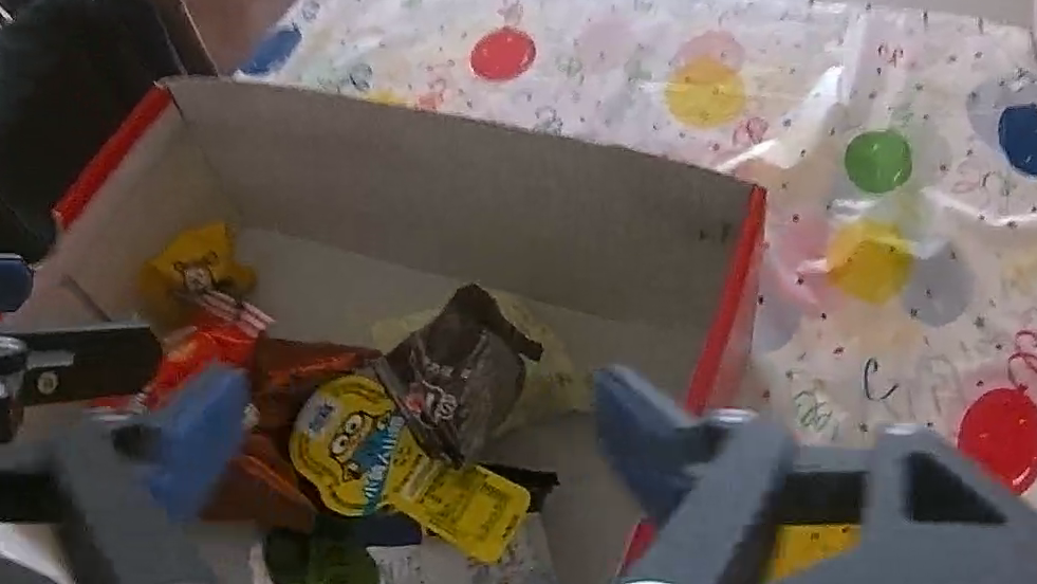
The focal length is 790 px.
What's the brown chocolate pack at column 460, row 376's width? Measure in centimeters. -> 5.0 centimeters
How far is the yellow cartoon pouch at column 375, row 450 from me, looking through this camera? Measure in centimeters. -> 27.9 centimeters
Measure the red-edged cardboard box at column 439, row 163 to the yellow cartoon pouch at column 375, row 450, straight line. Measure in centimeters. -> 11.6 centimeters
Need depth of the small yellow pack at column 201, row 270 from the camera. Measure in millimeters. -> 374 millimeters
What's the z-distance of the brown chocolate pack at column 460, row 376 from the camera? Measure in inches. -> 9.9 inches
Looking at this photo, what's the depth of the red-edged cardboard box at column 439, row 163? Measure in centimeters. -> 31.9 centimeters
